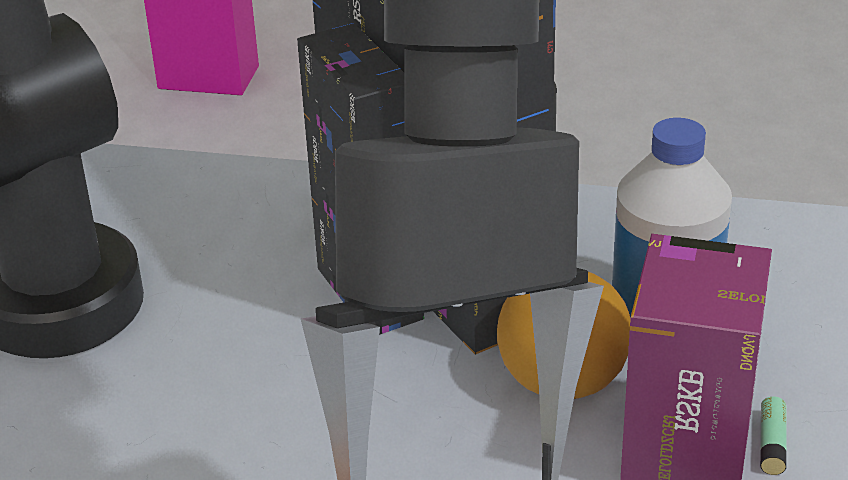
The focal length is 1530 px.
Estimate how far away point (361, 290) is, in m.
0.609
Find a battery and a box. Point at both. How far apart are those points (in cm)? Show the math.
Battery: at (773, 436), depth ~ 85.3 cm
Box: at (693, 359), depth ~ 77.7 cm
Offset in the image plane ~ 7.6 cm
Depth offset = 85.3 - 77.7 = 7.6 cm
Distance = sqrt(offset in the image plane**2 + depth offset**2) = sqrt(7.6**2 + 7.6**2) = 10.7 cm
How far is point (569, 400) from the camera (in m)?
0.689
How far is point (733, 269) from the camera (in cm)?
79.9
